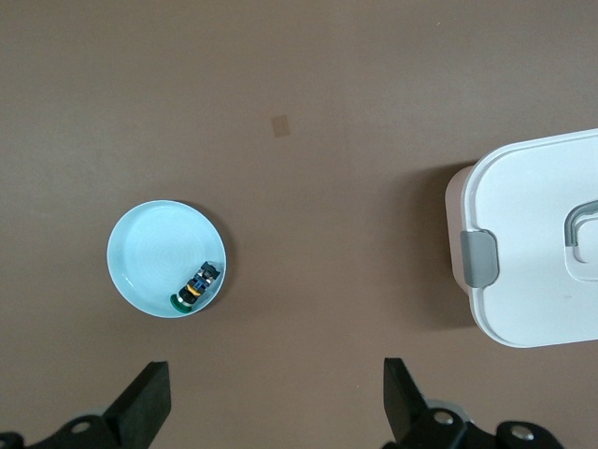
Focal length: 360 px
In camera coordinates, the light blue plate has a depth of 0.567 metres.
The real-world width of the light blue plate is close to 0.186 metres.
